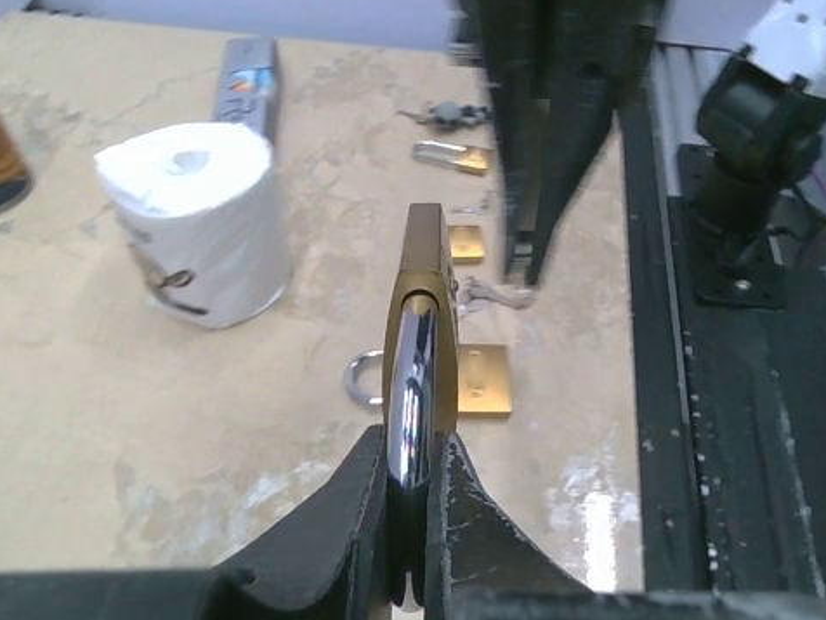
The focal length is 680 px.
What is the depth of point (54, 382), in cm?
46.8
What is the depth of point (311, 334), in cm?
50.4
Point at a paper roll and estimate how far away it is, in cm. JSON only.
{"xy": [200, 216], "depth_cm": 42.4}
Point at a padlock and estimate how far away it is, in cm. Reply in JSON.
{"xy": [426, 303], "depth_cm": 14.0}
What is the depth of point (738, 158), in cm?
49.7
